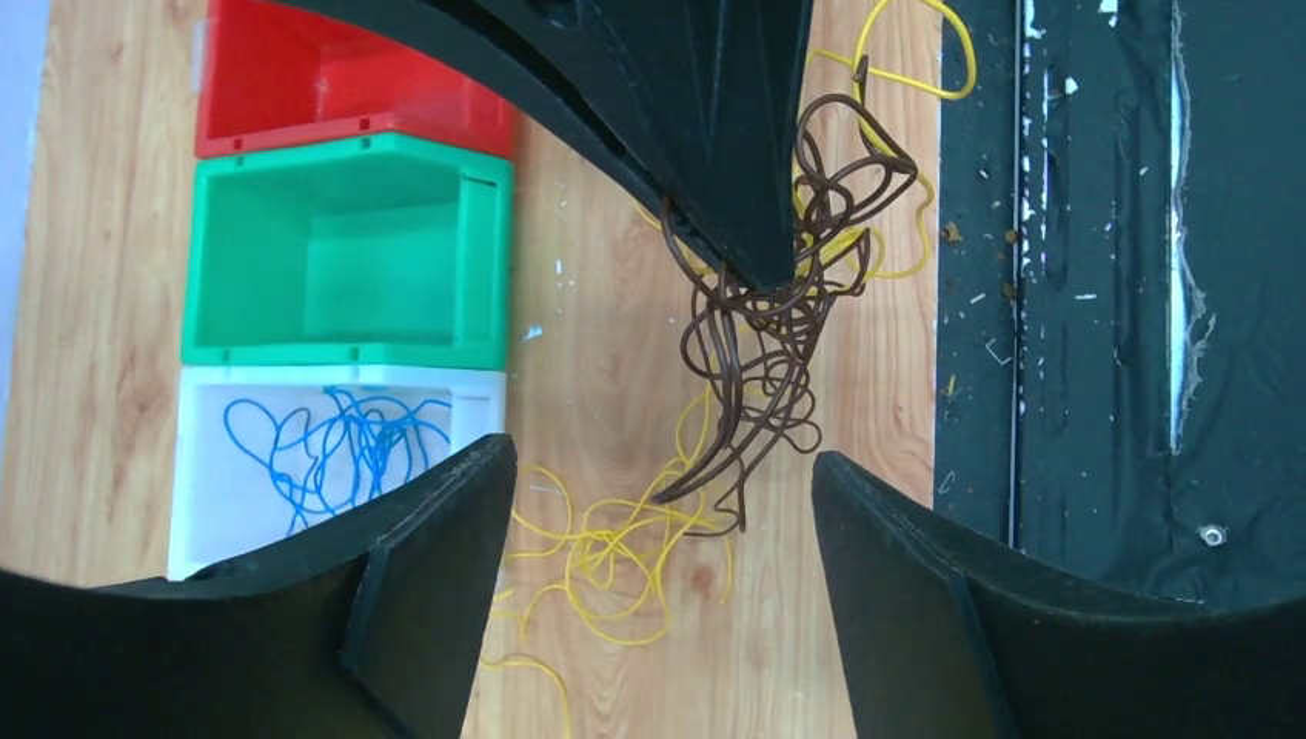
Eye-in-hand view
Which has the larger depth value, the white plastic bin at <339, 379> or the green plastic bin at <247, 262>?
The green plastic bin lies farther out.
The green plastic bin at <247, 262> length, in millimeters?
I make the green plastic bin at <247, 262> about 185 millimeters.
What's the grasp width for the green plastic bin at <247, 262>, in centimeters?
Close to 11.9 centimeters.
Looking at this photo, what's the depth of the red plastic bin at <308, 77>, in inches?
About 17.7 inches from the camera.
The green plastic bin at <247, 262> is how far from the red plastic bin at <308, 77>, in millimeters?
About 141 millimeters apart.
